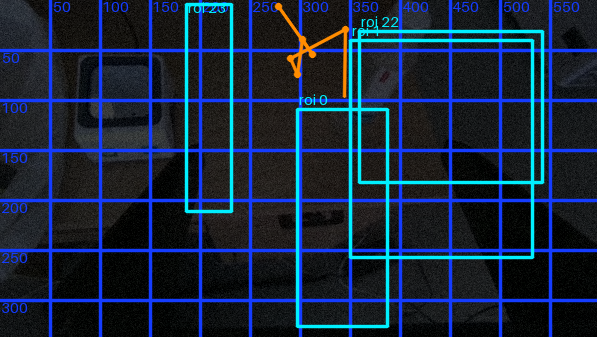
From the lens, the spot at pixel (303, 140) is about 397 millimeters away.
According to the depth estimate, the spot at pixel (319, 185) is 372 millimeters from the camera.
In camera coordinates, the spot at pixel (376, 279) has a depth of 1110 millimeters.
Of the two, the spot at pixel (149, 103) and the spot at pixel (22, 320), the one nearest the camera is the spot at pixel (149, 103).
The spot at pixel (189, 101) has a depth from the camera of 392 millimeters.
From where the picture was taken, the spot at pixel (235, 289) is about 996 millimeters away.
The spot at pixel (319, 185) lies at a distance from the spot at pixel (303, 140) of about 65 millimeters.
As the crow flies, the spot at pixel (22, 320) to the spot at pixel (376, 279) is 1087 millimeters.
